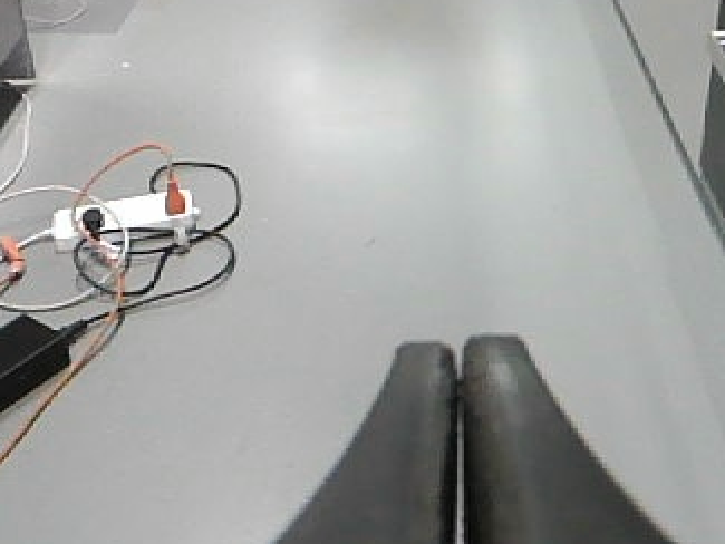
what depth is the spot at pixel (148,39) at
Roughly 8.0 feet.

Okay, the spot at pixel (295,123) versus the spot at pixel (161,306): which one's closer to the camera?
the spot at pixel (161,306)

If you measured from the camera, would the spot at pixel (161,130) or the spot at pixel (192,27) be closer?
The spot at pixel (161,130) sits closer.

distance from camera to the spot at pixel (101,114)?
Depth: 7.0 feet.

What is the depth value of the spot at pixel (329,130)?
6.8 feet or so.

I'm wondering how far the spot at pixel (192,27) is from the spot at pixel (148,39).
About 0.3 feet.

